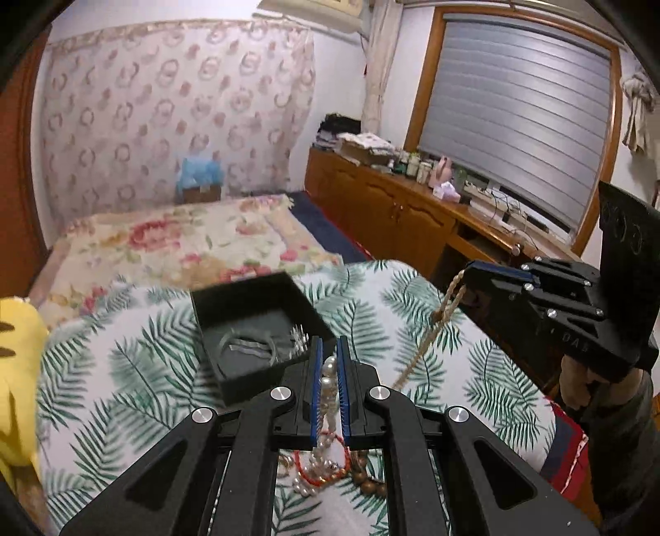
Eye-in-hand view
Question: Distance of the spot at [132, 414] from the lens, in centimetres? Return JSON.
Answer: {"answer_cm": 17.4}

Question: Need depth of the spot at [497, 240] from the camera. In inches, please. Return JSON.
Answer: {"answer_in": 40.6}

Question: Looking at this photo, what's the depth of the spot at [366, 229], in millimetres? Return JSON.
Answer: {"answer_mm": 1762}

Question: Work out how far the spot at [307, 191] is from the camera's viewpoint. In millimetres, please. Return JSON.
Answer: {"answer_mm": 2286}

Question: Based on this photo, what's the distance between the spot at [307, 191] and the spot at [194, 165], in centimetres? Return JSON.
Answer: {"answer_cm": 107.7}

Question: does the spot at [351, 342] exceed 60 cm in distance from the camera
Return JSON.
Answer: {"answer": false}

